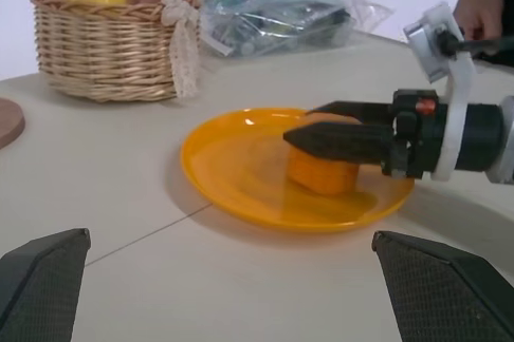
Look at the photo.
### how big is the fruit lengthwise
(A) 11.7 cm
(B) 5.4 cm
(B) 5.4 cm

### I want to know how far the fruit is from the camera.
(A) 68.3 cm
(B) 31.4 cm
(B) 31.4 cm

